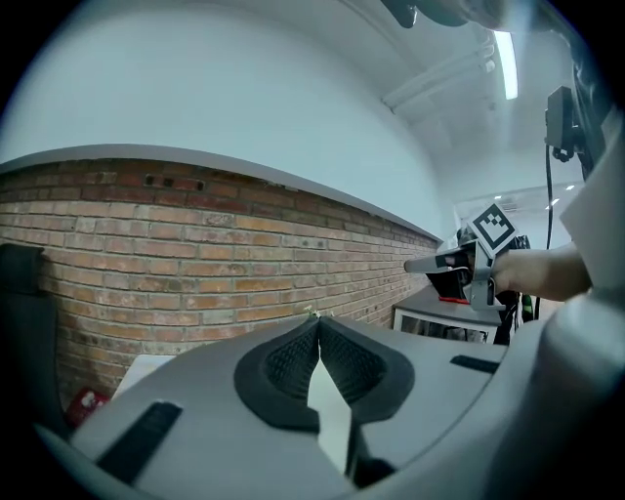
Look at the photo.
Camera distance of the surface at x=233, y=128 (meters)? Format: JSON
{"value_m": 0.363}
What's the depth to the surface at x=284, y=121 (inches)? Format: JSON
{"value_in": 18.3}
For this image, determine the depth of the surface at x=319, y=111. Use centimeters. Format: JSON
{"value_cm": 57.0}
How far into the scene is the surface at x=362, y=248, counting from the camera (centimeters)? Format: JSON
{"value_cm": 89.6}
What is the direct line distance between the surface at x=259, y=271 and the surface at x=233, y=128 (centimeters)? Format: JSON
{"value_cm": 51.5}
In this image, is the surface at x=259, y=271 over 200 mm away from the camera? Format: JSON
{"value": true}
